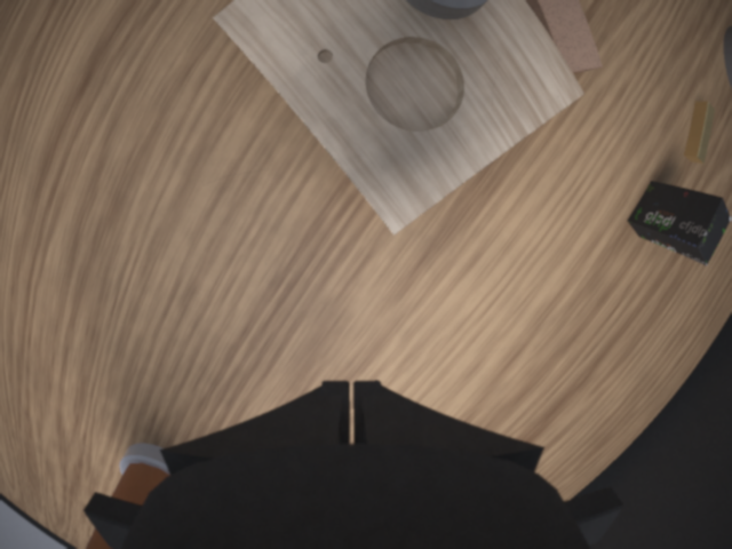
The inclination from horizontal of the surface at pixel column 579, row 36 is 0 deg.
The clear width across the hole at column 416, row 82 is 4.9 cm.
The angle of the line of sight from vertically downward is 20 deg.
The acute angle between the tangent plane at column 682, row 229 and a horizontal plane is 90 deg.
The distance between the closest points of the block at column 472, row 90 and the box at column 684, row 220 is 11.6 cm.
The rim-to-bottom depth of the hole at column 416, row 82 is 1.1 cm.
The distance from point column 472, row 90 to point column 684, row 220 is 17.5 cm.
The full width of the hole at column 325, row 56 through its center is 0.7 cm.
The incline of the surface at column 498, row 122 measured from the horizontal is 0 deg.
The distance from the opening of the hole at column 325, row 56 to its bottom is 0.5 cm.
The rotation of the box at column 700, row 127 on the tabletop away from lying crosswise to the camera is 72 deg.
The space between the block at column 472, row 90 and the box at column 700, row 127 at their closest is 15.7 cm.
